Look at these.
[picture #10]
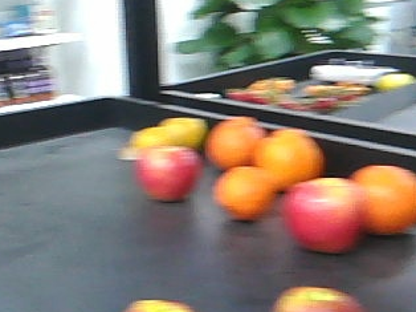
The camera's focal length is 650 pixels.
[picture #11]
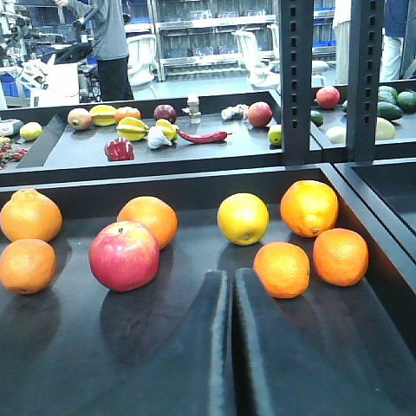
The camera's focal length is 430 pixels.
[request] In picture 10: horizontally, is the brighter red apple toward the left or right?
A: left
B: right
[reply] B
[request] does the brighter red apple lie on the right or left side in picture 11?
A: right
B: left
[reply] B
